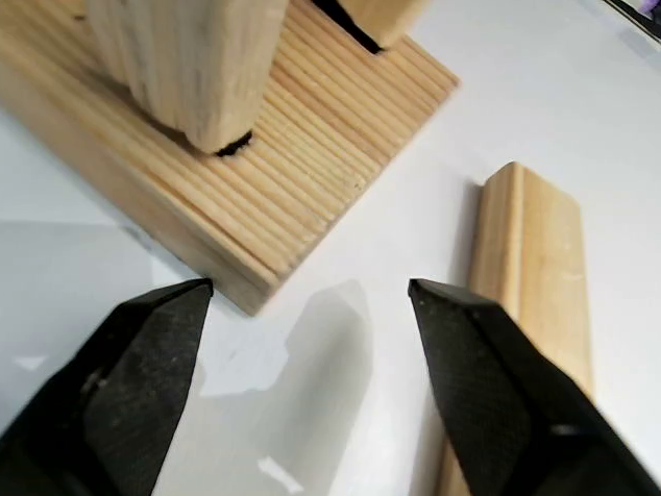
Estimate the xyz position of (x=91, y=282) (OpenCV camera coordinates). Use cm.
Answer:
(-6.8, 1.0, 8.8)

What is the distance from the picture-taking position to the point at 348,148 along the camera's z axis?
0.359ft

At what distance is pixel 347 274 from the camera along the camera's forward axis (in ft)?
0.38

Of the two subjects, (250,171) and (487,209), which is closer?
(250,171)

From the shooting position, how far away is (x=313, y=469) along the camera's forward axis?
0.08 m

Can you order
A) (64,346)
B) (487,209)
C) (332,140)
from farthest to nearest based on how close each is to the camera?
(487,209), (332,140), (64,346)

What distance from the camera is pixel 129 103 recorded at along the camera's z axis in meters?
0.09

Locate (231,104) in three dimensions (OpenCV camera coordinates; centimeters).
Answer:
(-2.3, -3.3, 7.5)

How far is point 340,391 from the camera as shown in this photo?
9.4 cm

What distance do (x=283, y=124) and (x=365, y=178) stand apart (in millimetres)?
31

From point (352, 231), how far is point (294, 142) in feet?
0.13

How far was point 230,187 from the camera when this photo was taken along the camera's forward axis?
0.283 feet

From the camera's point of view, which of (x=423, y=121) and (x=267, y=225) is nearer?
(x=267, y=225)

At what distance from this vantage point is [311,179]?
0.10 m

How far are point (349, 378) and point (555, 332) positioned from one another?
2.99 inches

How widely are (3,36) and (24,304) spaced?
72 mm

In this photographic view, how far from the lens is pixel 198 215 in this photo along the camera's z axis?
8.0cm

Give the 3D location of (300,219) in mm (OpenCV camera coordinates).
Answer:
(-8, -8, 90)

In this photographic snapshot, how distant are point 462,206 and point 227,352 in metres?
0.12

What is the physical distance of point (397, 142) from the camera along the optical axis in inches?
4.67

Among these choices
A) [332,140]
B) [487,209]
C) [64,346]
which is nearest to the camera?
[64,346]

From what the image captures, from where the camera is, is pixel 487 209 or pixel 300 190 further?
pixel 487 209
